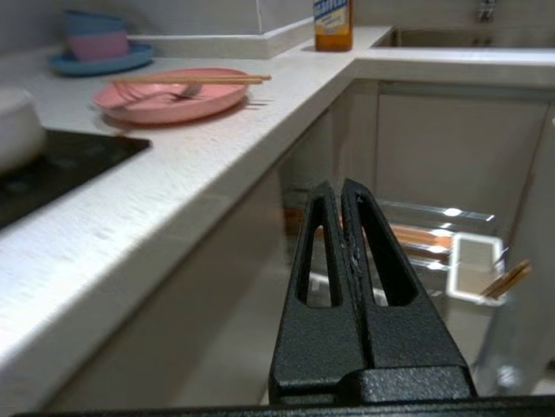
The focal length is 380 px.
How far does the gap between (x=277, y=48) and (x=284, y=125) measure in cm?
38.3

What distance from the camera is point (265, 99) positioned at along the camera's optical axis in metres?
0.515

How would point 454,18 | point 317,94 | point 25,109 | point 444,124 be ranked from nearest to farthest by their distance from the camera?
1. point 25,109
2. point 317,94
3. point 444,124
4. point 454,18

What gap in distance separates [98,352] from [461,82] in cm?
69.7

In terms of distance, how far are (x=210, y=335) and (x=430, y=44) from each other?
1060mm

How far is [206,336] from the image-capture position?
402mm

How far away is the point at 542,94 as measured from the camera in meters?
0.630

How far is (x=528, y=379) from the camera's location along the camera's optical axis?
53.1 cm

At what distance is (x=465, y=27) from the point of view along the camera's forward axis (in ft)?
3.444

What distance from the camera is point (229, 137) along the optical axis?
1.358 ft

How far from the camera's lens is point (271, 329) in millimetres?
570

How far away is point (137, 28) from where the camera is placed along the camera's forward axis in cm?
84.6

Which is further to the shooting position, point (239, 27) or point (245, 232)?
point (239, 27)

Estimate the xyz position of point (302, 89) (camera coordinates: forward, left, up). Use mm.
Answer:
(538, -35, 169)

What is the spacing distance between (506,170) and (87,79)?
2.684 ft

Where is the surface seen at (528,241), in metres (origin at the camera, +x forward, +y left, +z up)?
(0.638, -0.453, -0.059)

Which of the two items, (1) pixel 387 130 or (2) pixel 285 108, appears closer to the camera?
(2) pixel 285 108

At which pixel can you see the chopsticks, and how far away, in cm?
[190,79], 50.7 cm

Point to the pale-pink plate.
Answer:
(170, 98)
